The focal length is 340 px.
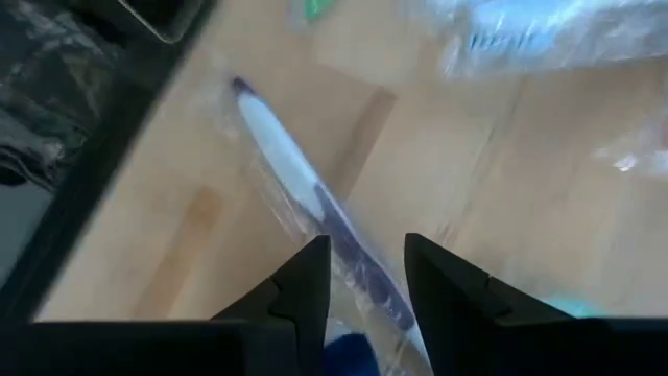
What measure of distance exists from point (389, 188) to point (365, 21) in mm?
67

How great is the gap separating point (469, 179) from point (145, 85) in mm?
132

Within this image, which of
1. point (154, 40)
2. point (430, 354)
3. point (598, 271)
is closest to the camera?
point (430, 354)

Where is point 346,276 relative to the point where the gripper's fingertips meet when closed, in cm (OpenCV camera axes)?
(-0.9, 1.3, 1.0)

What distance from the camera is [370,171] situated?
12.4 centimetres

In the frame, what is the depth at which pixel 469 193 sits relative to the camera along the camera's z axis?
0.120 m

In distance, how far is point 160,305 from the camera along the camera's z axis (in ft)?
0.407

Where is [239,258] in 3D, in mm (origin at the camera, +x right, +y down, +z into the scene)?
(-37, 26, 124)

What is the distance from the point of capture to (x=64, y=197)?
0.132m

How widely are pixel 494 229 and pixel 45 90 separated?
181mm

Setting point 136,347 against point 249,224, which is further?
point 249,224

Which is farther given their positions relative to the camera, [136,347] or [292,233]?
[292,233]

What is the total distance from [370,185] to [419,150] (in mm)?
22

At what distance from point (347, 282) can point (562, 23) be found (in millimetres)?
123

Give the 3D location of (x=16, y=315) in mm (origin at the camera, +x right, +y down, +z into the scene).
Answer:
(-122, 48, 126)

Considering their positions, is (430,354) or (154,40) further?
(154,40)

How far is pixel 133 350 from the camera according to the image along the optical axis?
3.5cm

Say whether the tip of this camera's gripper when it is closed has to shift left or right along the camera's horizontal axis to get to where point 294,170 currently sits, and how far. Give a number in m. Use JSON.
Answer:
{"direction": "left", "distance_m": 0.028}

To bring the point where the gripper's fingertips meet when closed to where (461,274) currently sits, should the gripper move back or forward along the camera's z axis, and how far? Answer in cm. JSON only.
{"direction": "back", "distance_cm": 3.4}

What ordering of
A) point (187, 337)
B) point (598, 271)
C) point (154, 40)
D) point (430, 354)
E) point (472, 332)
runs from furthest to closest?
point (154, 40), point (598, 271), point (430, 354), point (472, 332), point (187, 337)

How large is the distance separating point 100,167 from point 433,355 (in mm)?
138

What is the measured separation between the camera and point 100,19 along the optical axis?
13.7 centimetres

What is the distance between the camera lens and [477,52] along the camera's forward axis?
127 mm

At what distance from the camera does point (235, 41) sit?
0.138 meters

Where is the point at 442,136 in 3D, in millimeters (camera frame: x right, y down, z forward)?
(37, -19, 124)

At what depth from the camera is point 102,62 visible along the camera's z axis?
0.137 m

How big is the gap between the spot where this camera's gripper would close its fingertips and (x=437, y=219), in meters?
0.027
